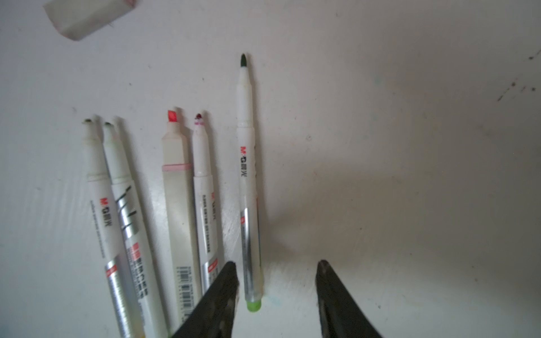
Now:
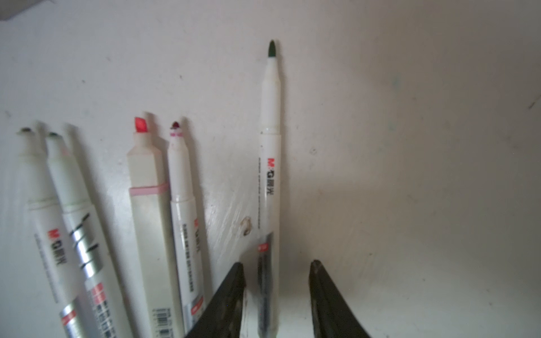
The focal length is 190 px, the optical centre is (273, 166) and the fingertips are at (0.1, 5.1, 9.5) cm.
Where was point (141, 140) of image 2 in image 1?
[172, 128]
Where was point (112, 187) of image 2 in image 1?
[147, 167]
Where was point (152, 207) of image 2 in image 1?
[179, 181]
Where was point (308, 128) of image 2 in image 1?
[304, 119]
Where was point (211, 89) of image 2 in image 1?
[225, 89]
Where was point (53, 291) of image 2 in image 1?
[101, 248]
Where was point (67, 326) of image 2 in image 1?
[109, 278]
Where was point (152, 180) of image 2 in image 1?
[179, 159]
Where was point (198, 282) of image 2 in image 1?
[213, 245]
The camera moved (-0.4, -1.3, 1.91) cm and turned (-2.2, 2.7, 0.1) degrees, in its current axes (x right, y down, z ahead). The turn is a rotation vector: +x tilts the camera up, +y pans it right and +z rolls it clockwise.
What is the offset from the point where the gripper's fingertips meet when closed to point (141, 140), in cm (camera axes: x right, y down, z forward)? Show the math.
Same point in image 1: (172, 128)
Lens distortion: small, but non-square pixels can throw off triangulation
Depth by eye ≈ 7.8 cm
Right of the camera = (x − centre x) × depth ÷ focal length = (141 − 273) × 7.8 ÷ 190 = -5.4 cm
Down from the camera = (y − centre y) × depth ÷ focal length = (140 − 166) × 7.8 ÷ 190 = -1.1 cm
Offset = (right, down, depth) − fingertips = (-5.4, -1.1, 7.8) − (0.1, 5.1, 9.5) = (-5.5, -6.2, -1.7) cm
Would the fingertips close on that exact spot? no
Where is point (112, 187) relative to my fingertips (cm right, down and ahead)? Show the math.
Same point in image 1: (147, 167)
Lens distortion: small
Without the rotation = (147, 167) rotated by (2.2, -2.7, -0.1) degrees = (134, 160)
Disparity in y = 160 − 187 = -27 px
Pixels from centre = 160 − 166 = -6 px
Depth = (focal length × move down − pixels from centre × move ahead) ÷ disparity = (190 × (-1.3) − (-6) × 1.91) ÷ (-27) = (-247 − (-11.46)) ÷ (-27) = -235.54 ÷ (-27) = 8.7 cm
Right of the camera = (x − centre x) × depth ÷ focal length = (112 − 273) × 8.7 ÷ 190 = -7.4 cm
Down from the camera = (y − centre y) × depth ÷ focal length = (187 − 166) × 8.7 ÷ 190 = 1.0 cm
Offset = (right, down, depth) − fingertips = (-7.4, 1.0, 8.7) − (0.1, 5.1, 9.5) = (-7.5, -4.1, -0.8) cm
Would the fingertips close on that exact spot? no
